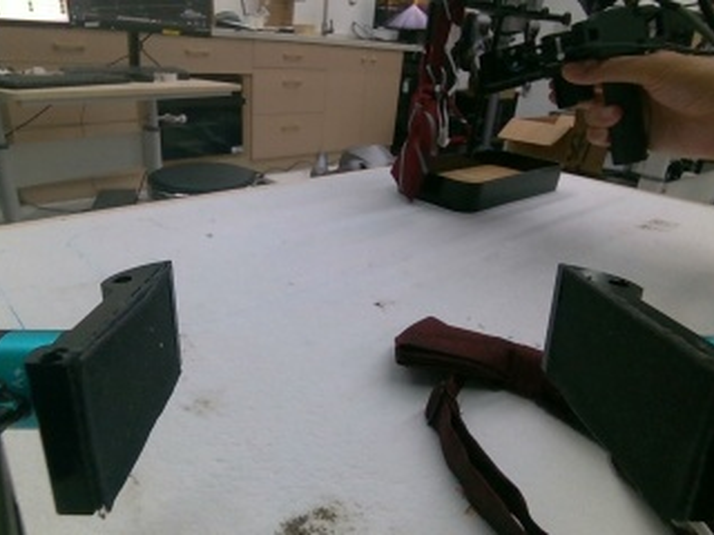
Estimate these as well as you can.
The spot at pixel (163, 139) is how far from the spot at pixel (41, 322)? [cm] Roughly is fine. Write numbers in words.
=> two hundred fifty-eight centimetres
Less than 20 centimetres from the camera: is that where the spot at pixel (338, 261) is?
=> no
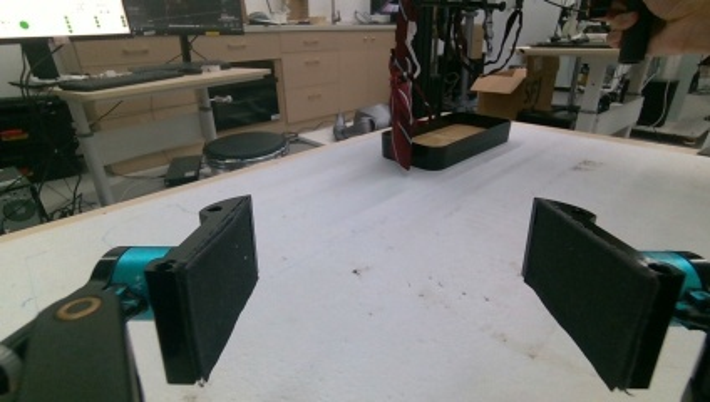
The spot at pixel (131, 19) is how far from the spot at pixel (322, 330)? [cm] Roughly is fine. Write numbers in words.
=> one hundred eighty-two centimetres
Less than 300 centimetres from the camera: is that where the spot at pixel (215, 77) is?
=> yes
